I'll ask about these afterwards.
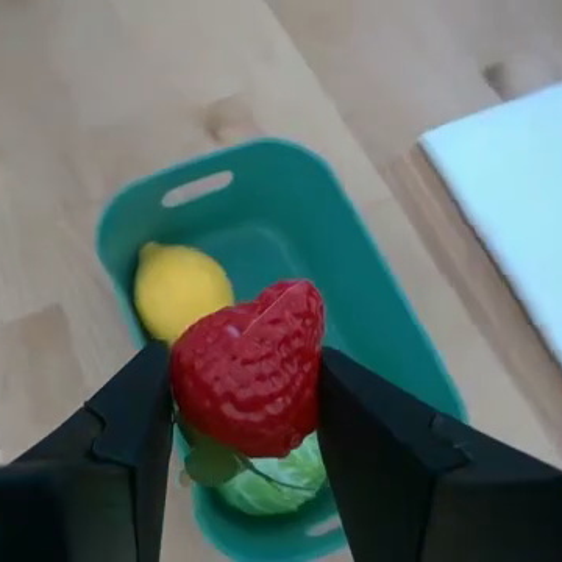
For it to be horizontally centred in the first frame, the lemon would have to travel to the right.
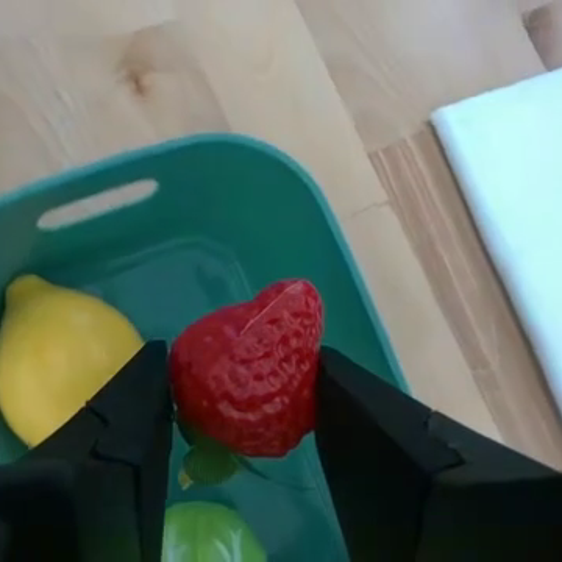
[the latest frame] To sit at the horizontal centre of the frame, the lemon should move right.
